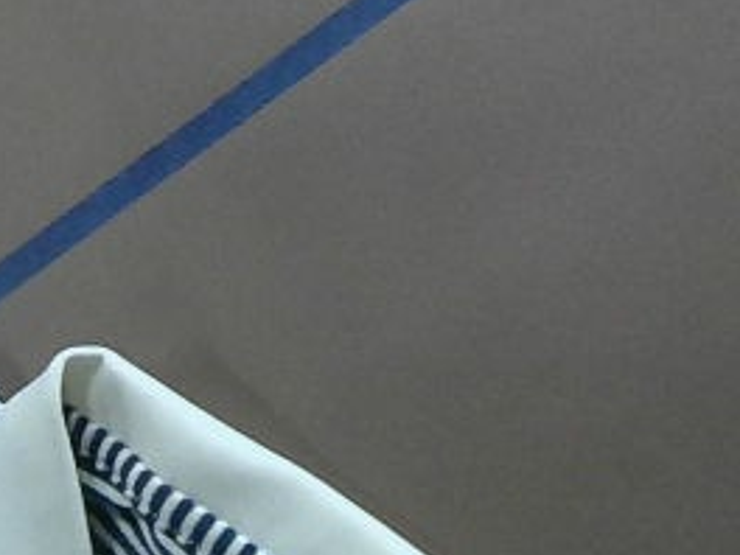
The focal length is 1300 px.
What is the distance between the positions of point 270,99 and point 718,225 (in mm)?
122

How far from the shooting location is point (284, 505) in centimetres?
31.5

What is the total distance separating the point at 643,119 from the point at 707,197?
0.03 metres

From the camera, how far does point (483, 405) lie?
0.31 metres

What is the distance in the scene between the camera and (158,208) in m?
0.35

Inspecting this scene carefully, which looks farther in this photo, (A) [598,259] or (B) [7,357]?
(B) [7,357]

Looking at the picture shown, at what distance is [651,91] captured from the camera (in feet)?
1.01

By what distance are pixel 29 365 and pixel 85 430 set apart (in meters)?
0.04

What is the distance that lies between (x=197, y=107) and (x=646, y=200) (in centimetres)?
12.5

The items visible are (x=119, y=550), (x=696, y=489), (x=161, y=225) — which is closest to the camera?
(x=696, y=489)

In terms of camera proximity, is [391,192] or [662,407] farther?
[391,192]

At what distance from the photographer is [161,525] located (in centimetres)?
32.4

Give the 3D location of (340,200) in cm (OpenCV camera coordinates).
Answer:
(-0.8, -2.0, 33.4)

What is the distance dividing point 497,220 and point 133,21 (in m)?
0.12

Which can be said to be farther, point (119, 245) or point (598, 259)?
point (119, 245)

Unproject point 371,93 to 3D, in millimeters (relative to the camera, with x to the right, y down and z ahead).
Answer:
(0, -48, 335)

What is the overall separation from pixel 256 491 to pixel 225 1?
0.439 ft

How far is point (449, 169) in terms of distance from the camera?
325mm

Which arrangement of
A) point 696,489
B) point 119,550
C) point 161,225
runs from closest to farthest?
point 696,489
point 119,550
point 161,225

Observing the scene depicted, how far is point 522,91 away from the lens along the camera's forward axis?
32.0 centimetres

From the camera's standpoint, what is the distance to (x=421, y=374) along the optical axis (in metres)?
0.32

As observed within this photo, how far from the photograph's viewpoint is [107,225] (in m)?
0.36

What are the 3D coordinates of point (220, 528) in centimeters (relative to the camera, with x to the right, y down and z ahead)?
(-3.6, 6.1, 31.8)
